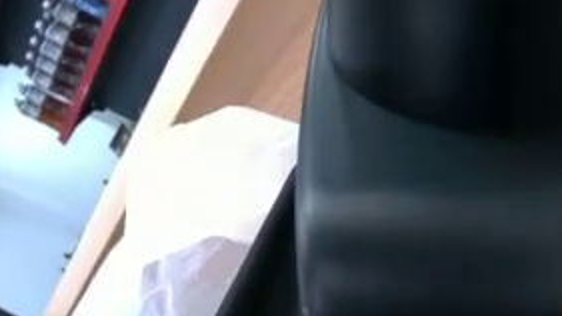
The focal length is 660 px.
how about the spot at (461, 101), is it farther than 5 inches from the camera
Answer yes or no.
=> No.
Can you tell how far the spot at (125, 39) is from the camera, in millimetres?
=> I'd say 2110 millimetres.
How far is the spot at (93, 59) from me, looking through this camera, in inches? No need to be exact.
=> The camera is 77 inches from the spot at (93, 59).
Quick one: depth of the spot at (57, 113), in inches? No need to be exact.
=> About 84 inches.
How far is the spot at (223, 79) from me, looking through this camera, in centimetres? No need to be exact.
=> Its depth is about 41 centimetres.
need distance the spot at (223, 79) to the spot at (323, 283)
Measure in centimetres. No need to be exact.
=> 36 centimetres
